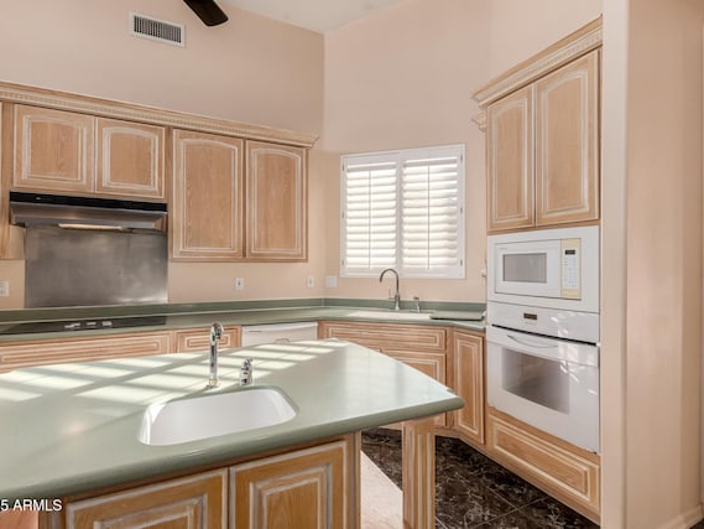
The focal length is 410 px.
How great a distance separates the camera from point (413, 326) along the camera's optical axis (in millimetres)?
3056

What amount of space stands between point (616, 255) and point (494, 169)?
1071mm

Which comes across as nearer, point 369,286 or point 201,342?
point 201,342

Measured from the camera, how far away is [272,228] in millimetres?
3516

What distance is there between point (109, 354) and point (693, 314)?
335 cm

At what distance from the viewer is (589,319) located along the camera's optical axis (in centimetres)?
193

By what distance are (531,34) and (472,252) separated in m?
1.71

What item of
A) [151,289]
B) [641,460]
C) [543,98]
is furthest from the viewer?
[151,289]

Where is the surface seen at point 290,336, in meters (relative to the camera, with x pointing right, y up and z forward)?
(-0.48, -0.56, 3.21)

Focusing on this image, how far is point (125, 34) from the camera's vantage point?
338 cm

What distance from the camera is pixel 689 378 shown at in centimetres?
197

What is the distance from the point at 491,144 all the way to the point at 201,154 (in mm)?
2170

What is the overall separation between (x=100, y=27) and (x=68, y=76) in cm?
47

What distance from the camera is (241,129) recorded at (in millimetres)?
3362

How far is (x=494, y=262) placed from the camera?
2.62 metres

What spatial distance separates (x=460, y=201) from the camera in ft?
11.5

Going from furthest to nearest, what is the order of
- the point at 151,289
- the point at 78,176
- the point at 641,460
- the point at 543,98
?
the point at 151,289 > the point at 78,176 > the point at 543,98 > the point at 641,460

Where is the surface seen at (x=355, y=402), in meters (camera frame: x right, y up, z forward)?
(0.01, -0.41, 1.21)

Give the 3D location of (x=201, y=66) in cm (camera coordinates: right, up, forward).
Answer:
(-131, 173, 365)

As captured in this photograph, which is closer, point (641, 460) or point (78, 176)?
point (641, 460)

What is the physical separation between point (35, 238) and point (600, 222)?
361 cm

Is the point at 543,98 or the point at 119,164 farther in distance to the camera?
the point at 119,164

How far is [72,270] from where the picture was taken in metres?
3.13
